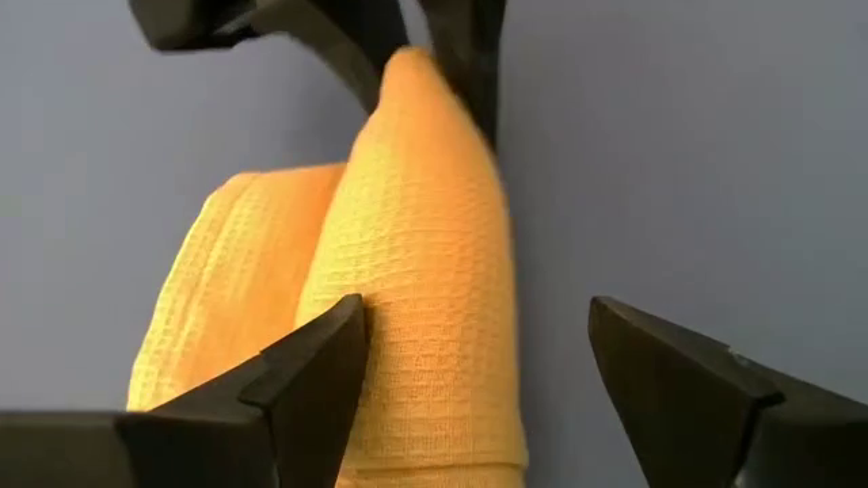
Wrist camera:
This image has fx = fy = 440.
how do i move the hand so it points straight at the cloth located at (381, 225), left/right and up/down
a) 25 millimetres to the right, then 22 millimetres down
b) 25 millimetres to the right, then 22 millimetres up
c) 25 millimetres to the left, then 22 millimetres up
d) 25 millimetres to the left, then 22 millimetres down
c)
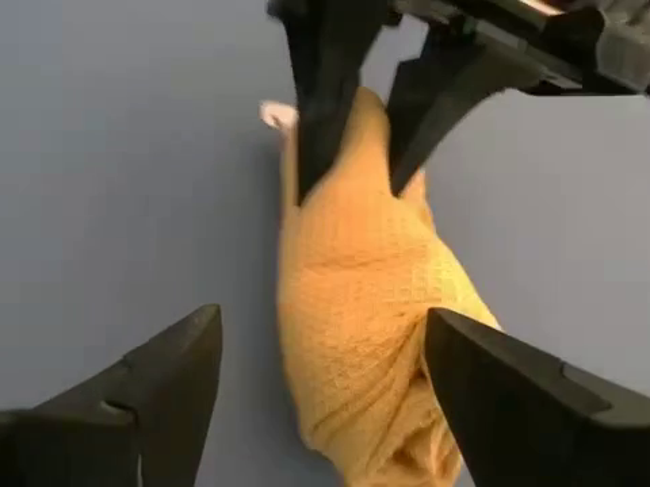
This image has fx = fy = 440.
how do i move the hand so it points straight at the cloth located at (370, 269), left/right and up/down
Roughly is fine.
16 millimetres to the right, then 4 millimetres up
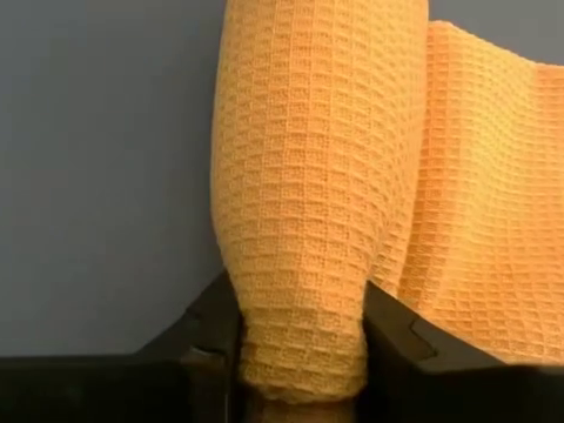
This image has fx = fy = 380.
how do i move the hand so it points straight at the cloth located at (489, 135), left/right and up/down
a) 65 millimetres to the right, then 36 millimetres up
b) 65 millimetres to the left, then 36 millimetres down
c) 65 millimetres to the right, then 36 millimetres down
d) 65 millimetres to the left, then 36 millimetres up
a)
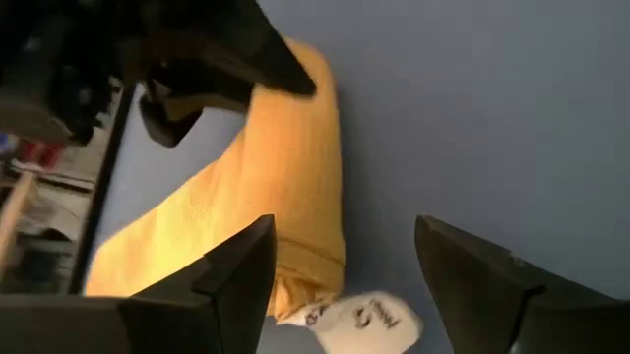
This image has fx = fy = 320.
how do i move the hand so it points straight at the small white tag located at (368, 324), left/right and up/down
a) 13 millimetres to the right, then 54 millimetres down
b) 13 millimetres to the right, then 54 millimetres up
a)
